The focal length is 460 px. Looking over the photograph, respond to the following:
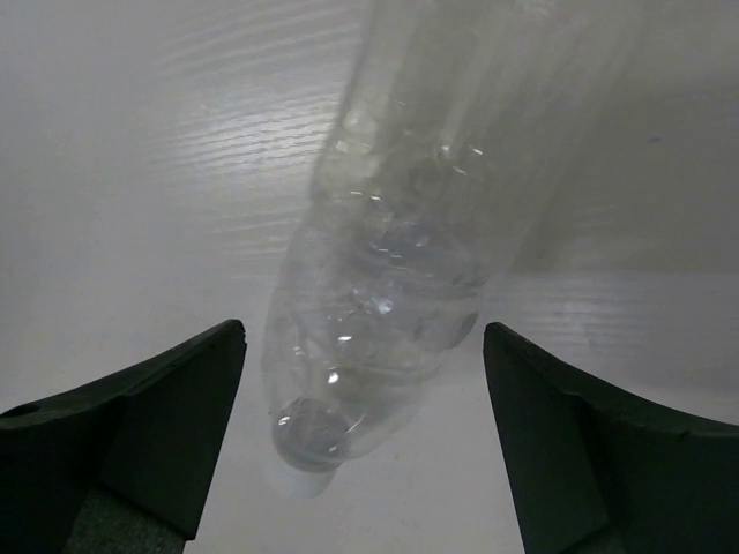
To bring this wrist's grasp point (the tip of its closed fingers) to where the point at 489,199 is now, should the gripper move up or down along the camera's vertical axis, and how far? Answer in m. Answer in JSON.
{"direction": "up", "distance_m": 0.045}

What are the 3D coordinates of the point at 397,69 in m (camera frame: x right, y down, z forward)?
(0.006, -0.068, 0.151)

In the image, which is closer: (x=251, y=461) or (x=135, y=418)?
(x=135, y=418)

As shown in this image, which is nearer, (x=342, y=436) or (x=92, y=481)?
(x=92, y=481)

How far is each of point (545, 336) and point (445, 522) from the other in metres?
0.12

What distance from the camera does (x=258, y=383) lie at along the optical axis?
22.3 centimetres

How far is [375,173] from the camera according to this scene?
16.4 centimetres

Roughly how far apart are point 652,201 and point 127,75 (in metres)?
0.20

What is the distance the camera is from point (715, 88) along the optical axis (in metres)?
0.13

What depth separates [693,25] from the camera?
0.13 m

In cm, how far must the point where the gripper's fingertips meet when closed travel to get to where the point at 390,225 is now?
4.3

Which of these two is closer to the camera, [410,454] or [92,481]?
[92,481]

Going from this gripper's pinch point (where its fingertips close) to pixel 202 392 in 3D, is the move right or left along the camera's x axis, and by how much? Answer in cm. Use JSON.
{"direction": "left", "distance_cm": 4.0}

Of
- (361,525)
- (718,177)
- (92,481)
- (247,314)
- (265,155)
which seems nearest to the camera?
(92,481)

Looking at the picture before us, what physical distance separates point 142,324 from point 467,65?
0.639 feet

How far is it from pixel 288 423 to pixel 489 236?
13.8 centimetres

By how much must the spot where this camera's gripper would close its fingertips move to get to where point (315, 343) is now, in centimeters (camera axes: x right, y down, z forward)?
(-2.2, 1.1, 4.9)

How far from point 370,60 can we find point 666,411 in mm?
132

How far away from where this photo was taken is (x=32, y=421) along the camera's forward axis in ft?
0.22

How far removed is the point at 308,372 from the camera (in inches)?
8.08

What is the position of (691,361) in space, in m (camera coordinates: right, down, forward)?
(0.115, 0.033, 0.165)

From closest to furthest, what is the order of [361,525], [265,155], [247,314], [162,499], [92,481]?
[92,481], [162,499], [265,155], [247,314], [361,525]

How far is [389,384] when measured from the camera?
0.20m

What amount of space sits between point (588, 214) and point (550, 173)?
0.76 inches

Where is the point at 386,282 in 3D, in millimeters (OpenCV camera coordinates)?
(2, 3, 177)

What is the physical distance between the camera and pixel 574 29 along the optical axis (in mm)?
133

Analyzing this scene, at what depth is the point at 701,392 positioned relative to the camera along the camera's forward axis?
169 millimetres
